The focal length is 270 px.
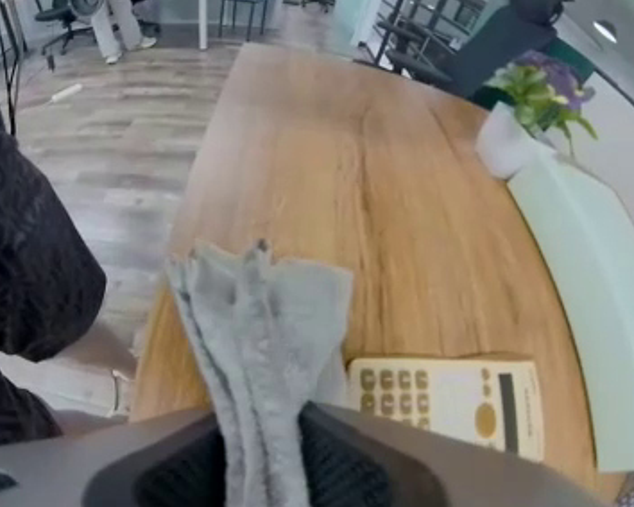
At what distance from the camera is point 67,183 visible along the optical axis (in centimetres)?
88.6

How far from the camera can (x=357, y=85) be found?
0.32 meters

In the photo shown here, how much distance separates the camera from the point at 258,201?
0.18 meters

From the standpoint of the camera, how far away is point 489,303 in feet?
0.64

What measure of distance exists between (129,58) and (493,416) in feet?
8.59

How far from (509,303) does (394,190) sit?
0.13 m

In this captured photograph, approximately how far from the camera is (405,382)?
14.2cm

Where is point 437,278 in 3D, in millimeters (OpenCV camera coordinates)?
(88, 18, 191)

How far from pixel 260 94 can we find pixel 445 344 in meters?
0.28

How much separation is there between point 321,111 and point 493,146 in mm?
199

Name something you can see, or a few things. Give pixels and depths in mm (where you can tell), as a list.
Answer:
- calculator (455, 398): 144 mm
- cloth (264, 330)

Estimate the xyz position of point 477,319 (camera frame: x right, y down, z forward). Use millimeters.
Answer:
(117, 47, 184)

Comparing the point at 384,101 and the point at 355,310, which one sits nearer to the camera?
the point at 355,310

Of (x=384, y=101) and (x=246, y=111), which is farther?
(x=384, y=101)

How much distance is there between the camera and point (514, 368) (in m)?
0.16

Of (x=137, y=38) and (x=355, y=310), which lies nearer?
(x=355, y=310)

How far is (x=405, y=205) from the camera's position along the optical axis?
22.0 centimetres

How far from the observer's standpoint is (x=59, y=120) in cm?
105.8
